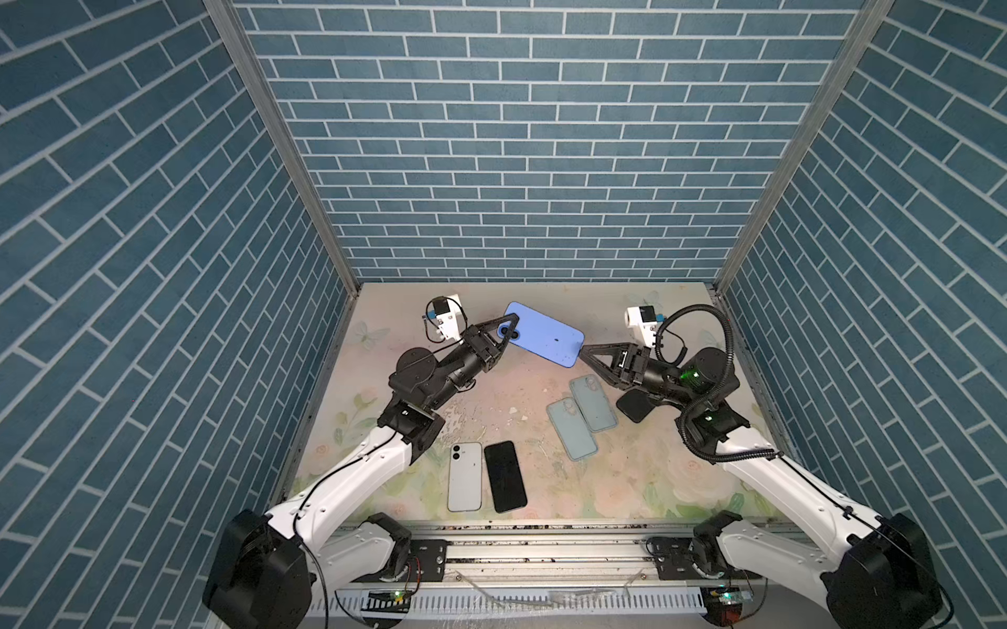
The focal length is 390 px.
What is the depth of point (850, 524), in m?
0.431
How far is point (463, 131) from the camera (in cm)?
89.3
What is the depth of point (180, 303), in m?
0.635
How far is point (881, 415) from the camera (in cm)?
71.6
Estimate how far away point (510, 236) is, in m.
1.125
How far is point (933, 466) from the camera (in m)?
0.628
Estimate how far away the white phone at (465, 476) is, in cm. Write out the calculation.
Physical size ≈ 15.3 cm
Edges: (465, 440), (465, 513)
Apparent size = 513 - 440 = 73 px
Depth = focal length × physical size / apparent size = 390 × 15.3 / 73 = 81.7 cm
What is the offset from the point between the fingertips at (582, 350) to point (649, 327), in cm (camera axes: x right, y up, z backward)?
11.9, 3.9, -1.2
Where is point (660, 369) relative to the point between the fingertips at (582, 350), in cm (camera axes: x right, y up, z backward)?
12.0, -2.7, 3.4
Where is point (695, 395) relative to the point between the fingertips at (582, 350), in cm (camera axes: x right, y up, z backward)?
15.6, -6.0, 8.2
